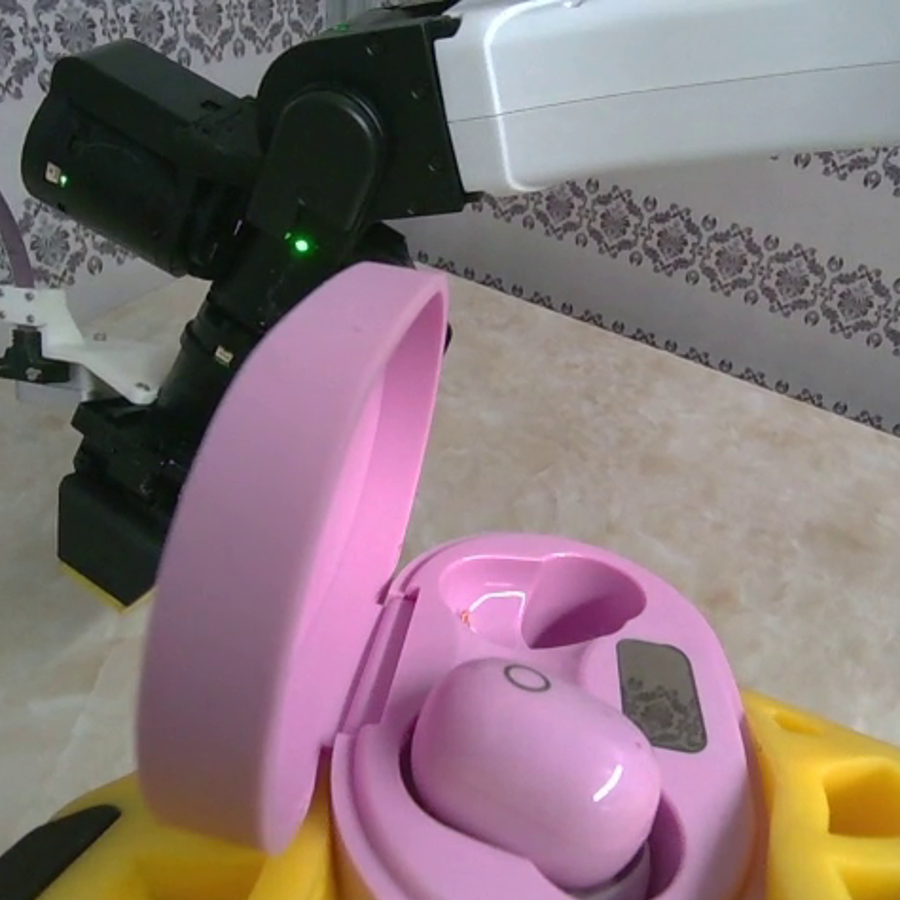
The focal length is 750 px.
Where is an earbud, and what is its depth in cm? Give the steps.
Pixel: (525, 762)
Edge pixels: (424, 706), (649, 831)
Size in the image = sqrt((649 - 424)^2 + (831 - 706)^2) = 257 px
True size ≈ 2.1 cm
Distance from the camera = focal length * true size / size in the image = 750 * 2.1 / 257 = 6.1 cm
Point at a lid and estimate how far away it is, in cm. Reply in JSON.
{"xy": [281, 554], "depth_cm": 5.0}
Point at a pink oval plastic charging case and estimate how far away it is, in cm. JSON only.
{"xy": [294, 658], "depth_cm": 5.0}
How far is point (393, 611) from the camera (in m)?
0.081
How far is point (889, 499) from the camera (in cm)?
57.7
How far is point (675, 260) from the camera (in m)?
0.726
